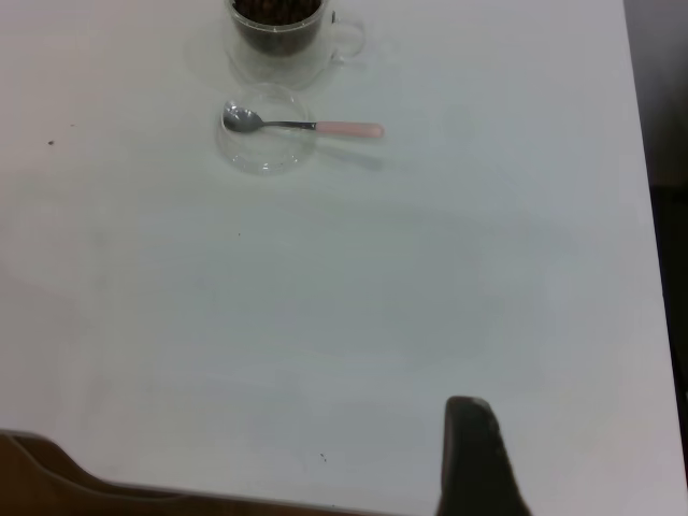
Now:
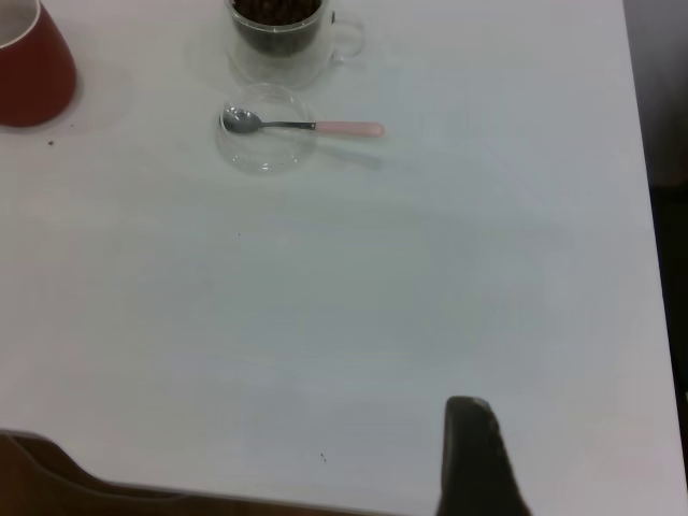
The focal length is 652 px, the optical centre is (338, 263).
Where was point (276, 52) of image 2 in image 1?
[276, 51]
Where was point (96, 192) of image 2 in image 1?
[96, 192]
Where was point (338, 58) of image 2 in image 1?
[338, 58]
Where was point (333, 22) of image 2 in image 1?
[333, 21]
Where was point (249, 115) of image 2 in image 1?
[250, 114]
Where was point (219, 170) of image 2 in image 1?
[220, 170]
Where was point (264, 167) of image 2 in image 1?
[265, 167]
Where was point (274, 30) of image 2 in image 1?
[274, 30]
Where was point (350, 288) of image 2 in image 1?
[351, 288]
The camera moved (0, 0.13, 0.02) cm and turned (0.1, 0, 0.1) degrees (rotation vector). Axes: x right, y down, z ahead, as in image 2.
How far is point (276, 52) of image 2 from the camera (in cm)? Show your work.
In image 1: (276, 51)
Lens distortion: small
With the camera's turn undone = (276, 51) rotated by (-0.1, 0, -0.1) degrees = (276, 52)
Disparity in x = 276 - 276 = 0 px, too small to triangulate
Depth by eye ~ 56.3 cm
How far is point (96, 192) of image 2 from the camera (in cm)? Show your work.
In image 1: (96, 192)
Lens distortion: small
With the camera's turn undone = (96, 192) rotated by (-0.1, 0, -0.1) degrees = (96, 194)
Disparity in y = 194 - 192 = 2 px, too small to triangulate
Depth by eye ~ 54.5 cm
